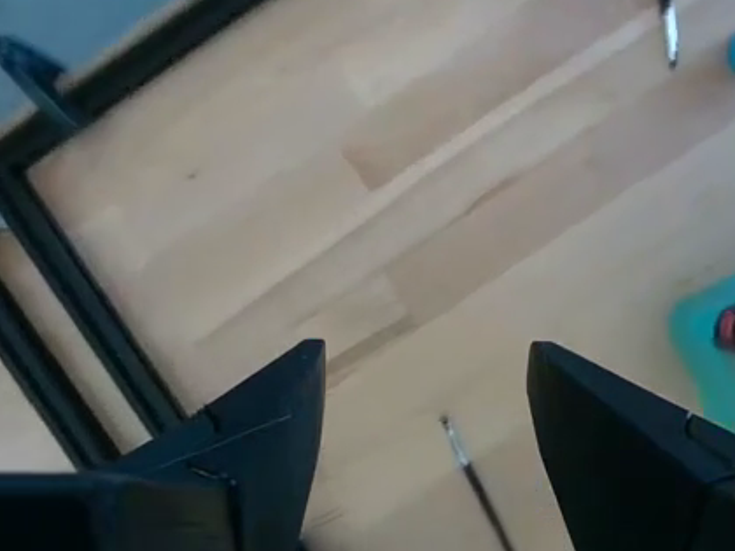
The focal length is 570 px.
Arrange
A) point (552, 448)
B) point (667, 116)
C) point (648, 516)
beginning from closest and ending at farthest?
point (648, 516), point (552, 448), point (667, 116)

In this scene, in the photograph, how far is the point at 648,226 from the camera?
1.236 ft

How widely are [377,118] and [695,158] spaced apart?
21.5cm

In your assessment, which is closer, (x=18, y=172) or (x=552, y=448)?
(x=552, y=448)

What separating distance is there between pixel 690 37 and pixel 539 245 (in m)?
0.17

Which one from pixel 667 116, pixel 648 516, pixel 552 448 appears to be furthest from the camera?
pixel 667 116

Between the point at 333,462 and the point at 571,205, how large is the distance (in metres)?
0.24

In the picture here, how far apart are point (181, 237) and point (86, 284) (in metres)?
0.07

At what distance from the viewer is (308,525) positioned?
1.294 feet

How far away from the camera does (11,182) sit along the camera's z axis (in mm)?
371

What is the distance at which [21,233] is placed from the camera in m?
0.37

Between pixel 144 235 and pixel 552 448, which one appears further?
pixel 144 235

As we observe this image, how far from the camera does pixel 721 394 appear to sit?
38.1 centimetres

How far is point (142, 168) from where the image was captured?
38.3 centimetres

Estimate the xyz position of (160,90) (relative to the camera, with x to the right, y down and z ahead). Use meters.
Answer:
(-0.140, -0.125, 0.380)

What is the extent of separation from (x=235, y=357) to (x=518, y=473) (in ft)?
0.69

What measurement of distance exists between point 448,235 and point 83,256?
25.0 cm

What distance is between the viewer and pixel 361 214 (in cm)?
38.2

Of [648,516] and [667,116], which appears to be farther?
[667,116]

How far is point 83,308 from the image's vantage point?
37.6 centimetres

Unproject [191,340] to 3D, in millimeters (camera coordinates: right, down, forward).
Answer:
(-120, 44, 389)

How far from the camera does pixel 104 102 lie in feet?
1.22

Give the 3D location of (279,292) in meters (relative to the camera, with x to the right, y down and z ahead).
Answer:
(-0.060, 0.012, 0.386)
